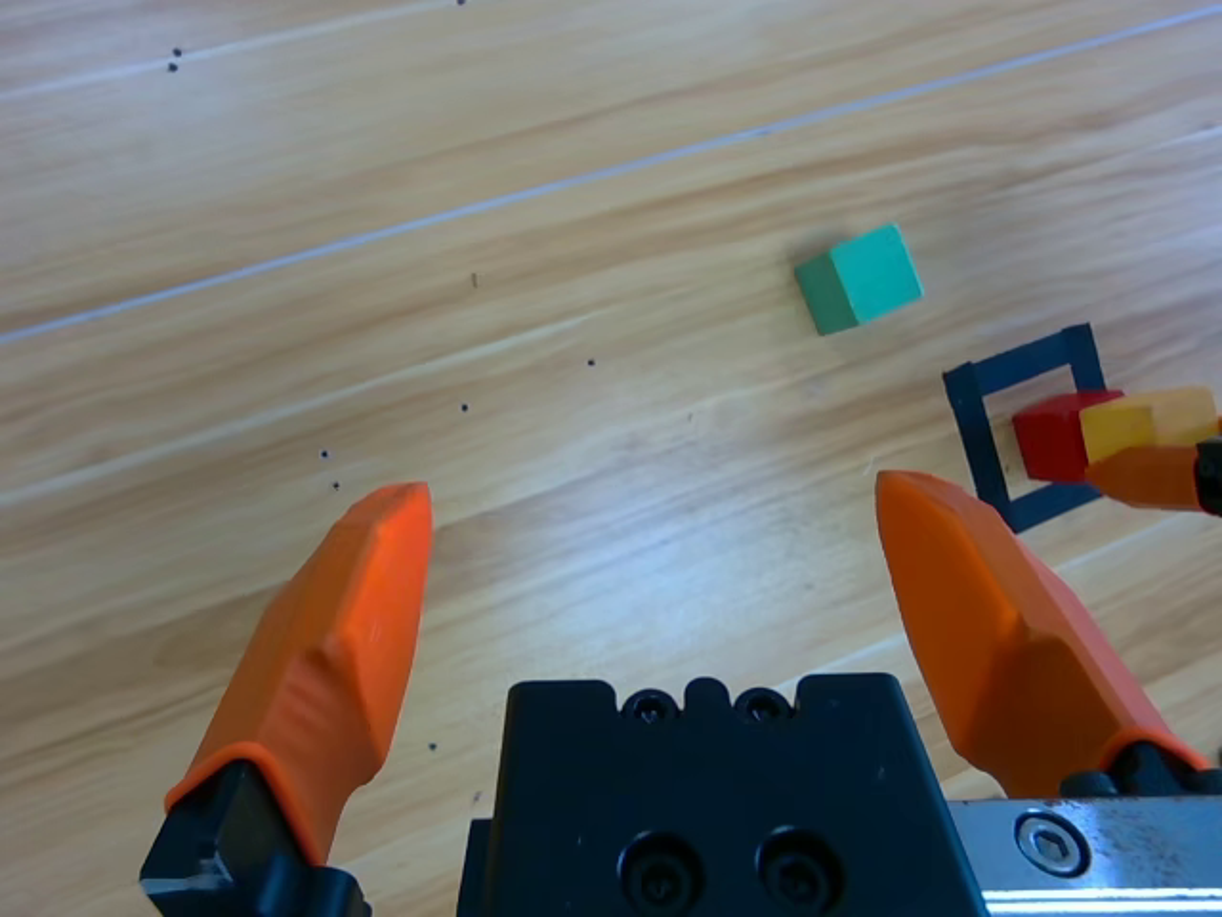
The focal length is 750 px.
- the green cube at (860, 281) grasp width: 6 cm
- the green cube at (860, 281) depth: 36 cm
